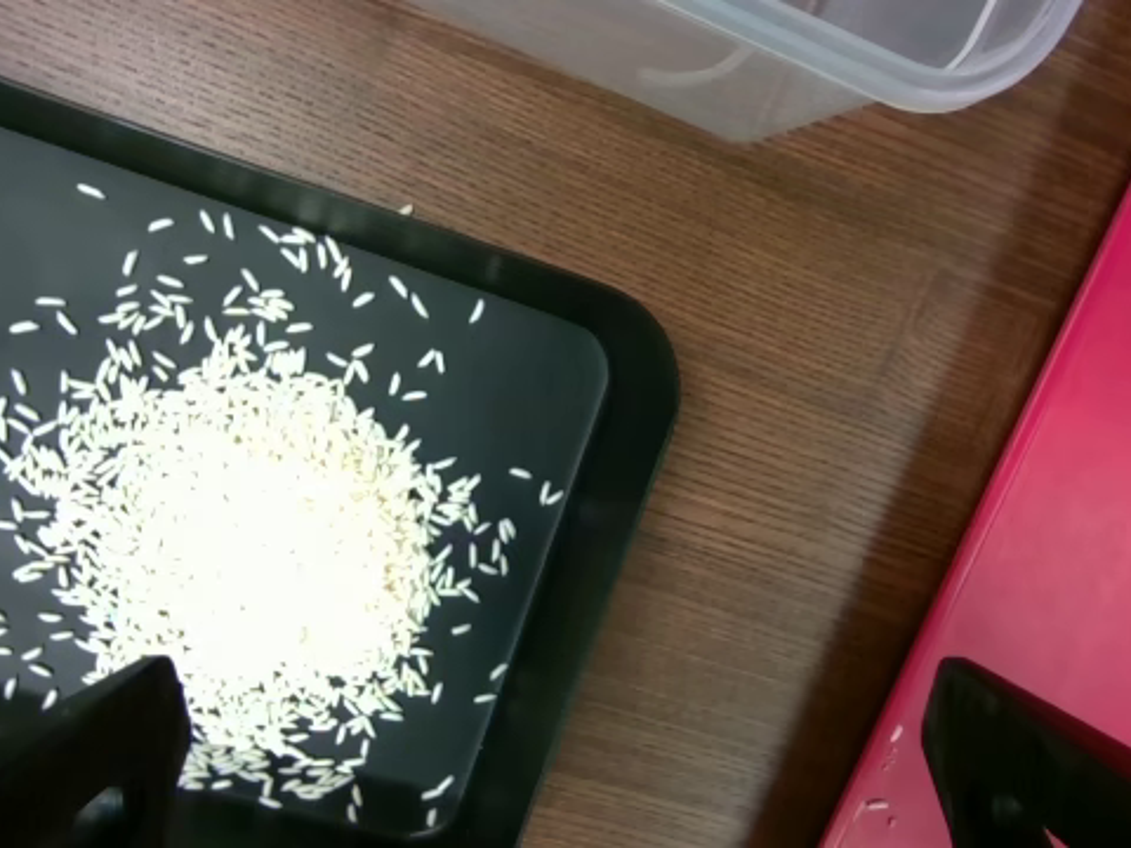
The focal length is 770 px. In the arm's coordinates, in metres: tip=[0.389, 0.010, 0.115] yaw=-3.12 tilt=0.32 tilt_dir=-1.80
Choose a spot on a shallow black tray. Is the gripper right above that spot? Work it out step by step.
Shallow black tray: pixel (616, 427)
Going straight down, the gripper lands at: (523, 481)
Gap right in the image ≈ 0.026 m
Gap up in the image ≈ 0.015 m
Image right, in the arm's axes = (cos(yaw), sin(yaw)) = (cos(-3.12), sin(-3.12)) = (-1.000, -0.022)
Image up, in the arm's axes = (-sin(yaw), cos(yaw)) = (0.022, -1.000)
Move = gap right × image right + gap up × image up = 0.026 × (-1.000, -0.022) + 0.015 × (0.022, -1.000) = (-0.026, -0.016) m
New position = tip + move = (0.389, 0.010) + (-0.026, -0.016) = (0.363, -0.006) m
Distance to move = √((-0.026)² + (-0.016)²) = 0.031 m
Lined up (within 0.02 m)? 0.031 ≥ 0.02, so no
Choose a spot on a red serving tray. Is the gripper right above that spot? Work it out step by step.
Red serving tray: pixel (1129, 597)
Going straight down, the gripper lands at: (523, 481)
Gap right in the image ≈ 0.195 m
Gap up in the image ≈ -0.041 m
Image right, in the arm's axes = (cos(yaw), sin(yaw)) = (cos(-3.12), sin(-3.12)) = (-1.000, -0.022)
Image up, in the arm's axes = (-sin(yaw), cos(yaw)) = (0.022, -1.000)
Move = gap right × image right + gap up × image up = 0.195 × (-1.000, -0.022) + (-0.041) × (0.022, -1.000) = (-0.196, 0.037) m
New position = tip + move = (0.389, 0.010) + (-0.196, 0.037) = (0.193, 0.047) m
Distance to move = √((-0.196)² + 0.037²) = 0.199 m
Lined up (within 0.02 m)? 0.199 ≥ 0.02, so no
